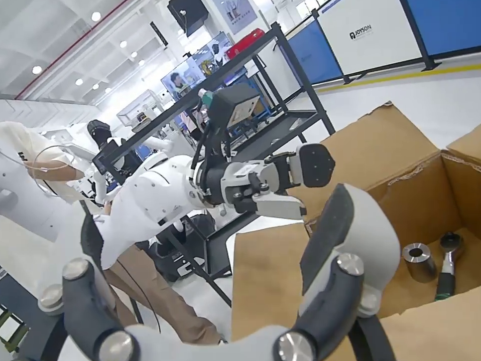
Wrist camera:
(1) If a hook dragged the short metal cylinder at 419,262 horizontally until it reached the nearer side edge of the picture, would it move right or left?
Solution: Right.
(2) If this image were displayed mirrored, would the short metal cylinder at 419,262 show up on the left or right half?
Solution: Left.
